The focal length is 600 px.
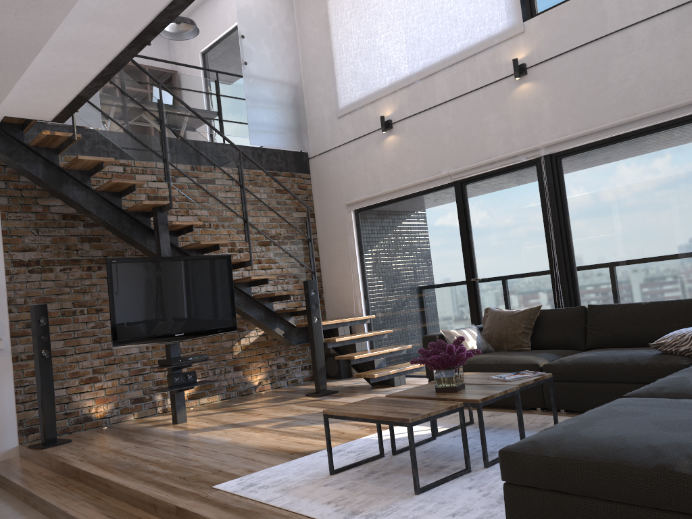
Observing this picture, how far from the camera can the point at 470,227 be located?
6155mm

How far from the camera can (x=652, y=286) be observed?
4.87 m

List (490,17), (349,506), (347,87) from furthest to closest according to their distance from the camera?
1. (347,87)
2. (490,17)
3. (349,506)

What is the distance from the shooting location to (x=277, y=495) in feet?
9.84

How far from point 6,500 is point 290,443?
82.2 inches

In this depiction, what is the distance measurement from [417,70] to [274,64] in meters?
2.10

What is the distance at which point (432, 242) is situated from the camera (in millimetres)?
6512

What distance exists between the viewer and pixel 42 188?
5.67m

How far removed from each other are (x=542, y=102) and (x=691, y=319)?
2.34m

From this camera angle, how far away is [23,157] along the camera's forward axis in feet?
16.9

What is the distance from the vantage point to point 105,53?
380cm

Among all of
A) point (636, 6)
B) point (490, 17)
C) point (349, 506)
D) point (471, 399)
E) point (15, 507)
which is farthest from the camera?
point (490, 17)

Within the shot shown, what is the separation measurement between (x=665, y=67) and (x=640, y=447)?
3.81 meters

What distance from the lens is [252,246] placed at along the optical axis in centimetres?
716

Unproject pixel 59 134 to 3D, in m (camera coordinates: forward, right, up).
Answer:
(4.95, -2.37, 1.11)

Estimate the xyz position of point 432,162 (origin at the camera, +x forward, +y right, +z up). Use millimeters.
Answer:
(6374, 924, 1130)

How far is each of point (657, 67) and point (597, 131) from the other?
2.09ft

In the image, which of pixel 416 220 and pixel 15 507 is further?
pixel 416 220

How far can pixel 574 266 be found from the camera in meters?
5.34

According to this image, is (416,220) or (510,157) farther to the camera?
(416,220)

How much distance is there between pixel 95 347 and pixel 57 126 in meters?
2.17

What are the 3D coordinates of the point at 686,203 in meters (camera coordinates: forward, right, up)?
(4.65, 2.64, 0.50)

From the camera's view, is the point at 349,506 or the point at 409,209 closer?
the point at 349,506
